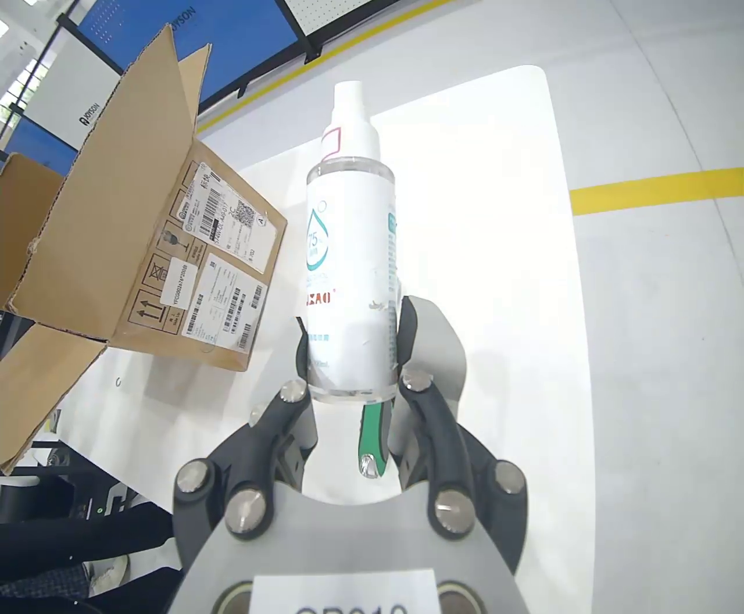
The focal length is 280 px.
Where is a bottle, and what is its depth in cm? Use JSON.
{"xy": [352, 280], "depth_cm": 10.3}
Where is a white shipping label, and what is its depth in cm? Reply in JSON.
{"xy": [223, 314], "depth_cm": 33.7}
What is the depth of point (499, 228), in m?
0.28
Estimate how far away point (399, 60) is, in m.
1.54
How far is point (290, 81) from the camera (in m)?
1.99
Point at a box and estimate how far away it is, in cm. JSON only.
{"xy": [153, 250], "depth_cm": 26.5}
